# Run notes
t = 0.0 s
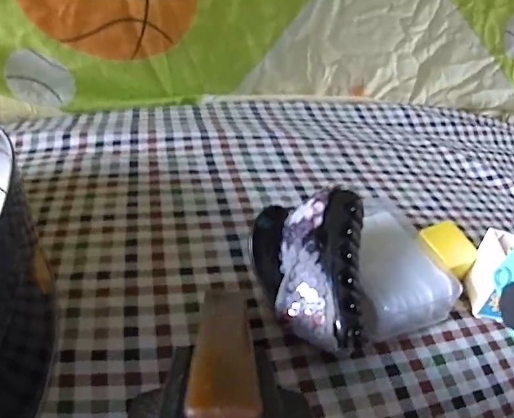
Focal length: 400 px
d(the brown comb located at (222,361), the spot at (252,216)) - 0.15 meters
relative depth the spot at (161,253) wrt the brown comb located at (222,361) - 0.11 meters
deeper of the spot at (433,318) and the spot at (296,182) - the spot at (296,182)
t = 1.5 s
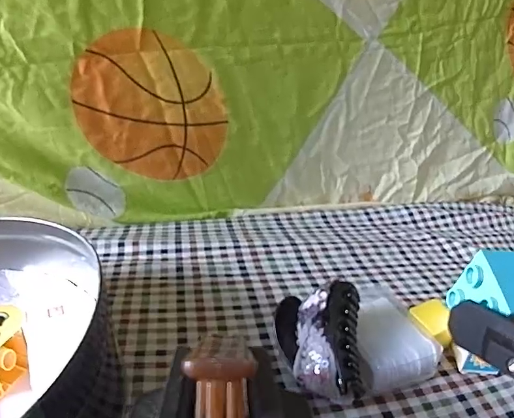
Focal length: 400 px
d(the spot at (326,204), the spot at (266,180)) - 0.09 meters
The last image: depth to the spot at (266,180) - 0.45 meters
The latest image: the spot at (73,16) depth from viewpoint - 0.31 meters
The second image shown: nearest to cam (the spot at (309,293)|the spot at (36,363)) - the spot at (36,363)
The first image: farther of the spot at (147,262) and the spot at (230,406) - the spot at (147,262)
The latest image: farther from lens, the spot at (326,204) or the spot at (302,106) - the spot at (326,204)
